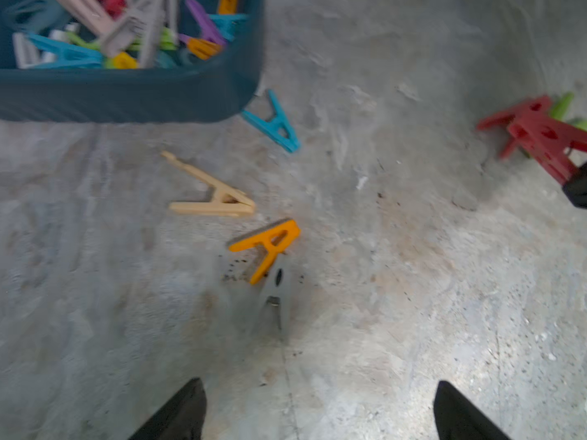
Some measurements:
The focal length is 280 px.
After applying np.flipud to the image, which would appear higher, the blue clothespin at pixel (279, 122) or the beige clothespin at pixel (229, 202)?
The beige clothespin.
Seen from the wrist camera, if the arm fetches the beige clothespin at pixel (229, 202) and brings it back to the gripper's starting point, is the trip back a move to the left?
No.
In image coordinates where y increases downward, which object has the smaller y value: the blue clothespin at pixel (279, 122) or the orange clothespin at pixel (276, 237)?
The blue clothespin.
